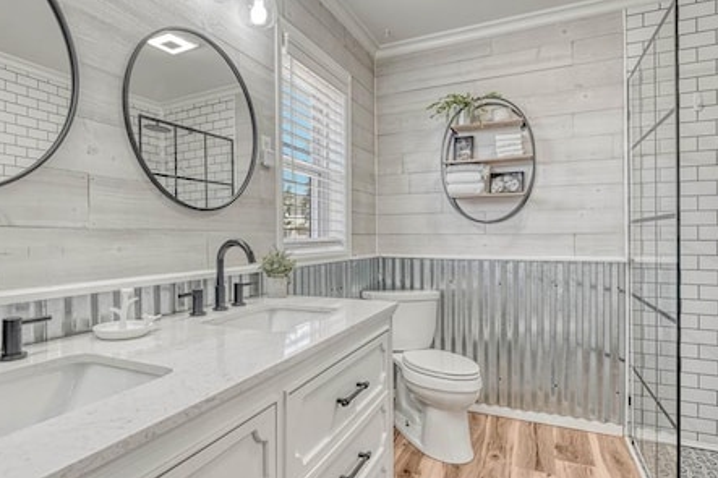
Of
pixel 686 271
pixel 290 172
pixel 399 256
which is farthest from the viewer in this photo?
pixel 399 256

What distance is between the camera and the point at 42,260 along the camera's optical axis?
3.45 ft

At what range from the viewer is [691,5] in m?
2.72

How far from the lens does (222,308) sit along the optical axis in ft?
5.01

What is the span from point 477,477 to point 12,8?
8.18ft

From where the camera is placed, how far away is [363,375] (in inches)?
55.4

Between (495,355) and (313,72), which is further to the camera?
(495,355)

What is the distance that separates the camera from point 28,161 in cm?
103

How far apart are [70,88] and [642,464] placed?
115 inches

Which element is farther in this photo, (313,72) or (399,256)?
(399,256)

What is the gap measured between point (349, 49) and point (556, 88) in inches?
51.5

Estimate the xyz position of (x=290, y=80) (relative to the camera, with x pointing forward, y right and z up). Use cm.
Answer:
(229, -35, 80)

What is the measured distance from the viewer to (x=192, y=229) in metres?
1.56

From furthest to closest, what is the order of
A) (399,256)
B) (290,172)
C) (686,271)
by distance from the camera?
(399,256)
(686,271)
(290,172)

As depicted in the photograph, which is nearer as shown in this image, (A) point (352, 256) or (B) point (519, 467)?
(B) point (519, 467)

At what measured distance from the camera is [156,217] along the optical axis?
1410 millimetres

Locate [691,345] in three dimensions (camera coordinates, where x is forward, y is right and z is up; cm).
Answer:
(264, 182, -60)

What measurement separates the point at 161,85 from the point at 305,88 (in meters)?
1.10

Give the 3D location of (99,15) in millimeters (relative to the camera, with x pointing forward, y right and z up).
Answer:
(1237, -742, 636)

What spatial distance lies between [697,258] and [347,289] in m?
1.92

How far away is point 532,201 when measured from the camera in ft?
9.67

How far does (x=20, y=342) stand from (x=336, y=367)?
0.74 meters

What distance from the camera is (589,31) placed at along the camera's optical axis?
2887mm
